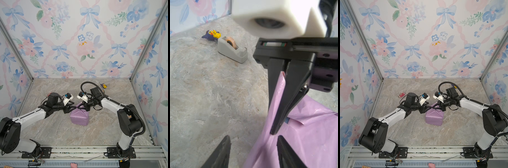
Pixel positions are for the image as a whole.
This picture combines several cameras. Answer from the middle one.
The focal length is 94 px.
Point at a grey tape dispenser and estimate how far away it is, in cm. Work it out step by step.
Location: (231, 49)
Edges: (217, 41), (247, 56)
Apparent size = √((247 − 217)² + (56 − 41)²) = 34 px
Physical size ≈ 12.3 cm
Depth = focal length × physical size / apparent size = 94 × 12.3 / 34 = 34.0 cm
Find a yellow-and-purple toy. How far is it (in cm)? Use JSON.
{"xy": [212, 34], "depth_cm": 39.8}
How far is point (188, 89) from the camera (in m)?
0.269
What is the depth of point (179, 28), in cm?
43.1
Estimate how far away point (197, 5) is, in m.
0.462
